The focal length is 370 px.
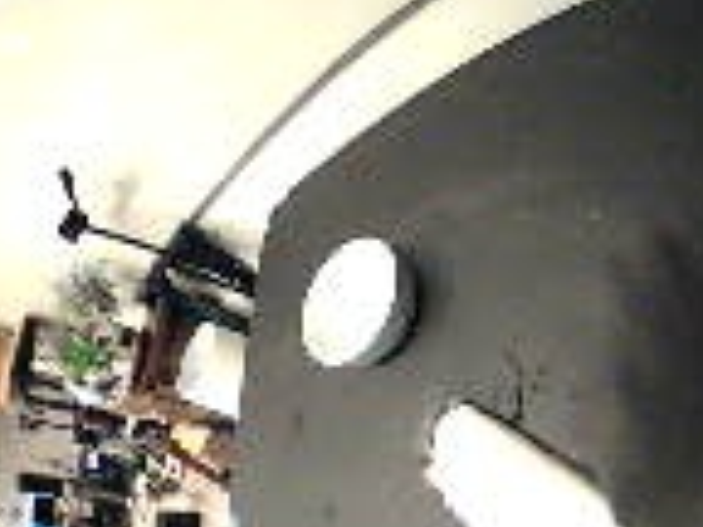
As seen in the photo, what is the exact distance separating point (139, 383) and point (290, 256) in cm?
92.8

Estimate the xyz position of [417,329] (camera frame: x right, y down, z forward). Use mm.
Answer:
(89, 86, 494)

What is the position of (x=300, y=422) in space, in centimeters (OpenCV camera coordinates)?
(-8.7, 26.4, 58.2)

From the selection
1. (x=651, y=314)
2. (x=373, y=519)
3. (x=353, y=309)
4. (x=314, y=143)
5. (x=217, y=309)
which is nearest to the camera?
(x=651, y=314)

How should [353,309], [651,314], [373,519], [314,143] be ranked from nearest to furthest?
[651,314] < [373,519] < [353,309] < [314,143]

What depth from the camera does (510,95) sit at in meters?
0.573

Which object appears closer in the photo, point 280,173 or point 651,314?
point 651,314

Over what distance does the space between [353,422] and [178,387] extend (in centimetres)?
108.7

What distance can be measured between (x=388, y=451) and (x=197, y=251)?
38.98 inches

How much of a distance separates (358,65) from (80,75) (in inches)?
24.91

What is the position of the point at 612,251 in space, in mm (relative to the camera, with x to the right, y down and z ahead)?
(271, -27, 350)

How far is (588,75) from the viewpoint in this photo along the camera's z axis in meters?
0.472

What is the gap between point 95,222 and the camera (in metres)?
1.158

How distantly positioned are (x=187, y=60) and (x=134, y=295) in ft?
3.895

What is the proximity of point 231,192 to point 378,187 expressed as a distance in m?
0.536

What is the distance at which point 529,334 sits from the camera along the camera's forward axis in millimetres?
377

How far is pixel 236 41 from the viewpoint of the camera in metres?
0.710

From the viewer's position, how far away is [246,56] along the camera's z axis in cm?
74.1

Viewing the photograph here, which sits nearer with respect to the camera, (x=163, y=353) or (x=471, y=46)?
(x=471, y=46)

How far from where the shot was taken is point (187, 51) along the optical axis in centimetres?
71.9

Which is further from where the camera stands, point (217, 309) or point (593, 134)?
point (217, 309)

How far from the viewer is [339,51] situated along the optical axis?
2.406 feet

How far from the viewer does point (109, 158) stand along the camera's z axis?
3.091 ft
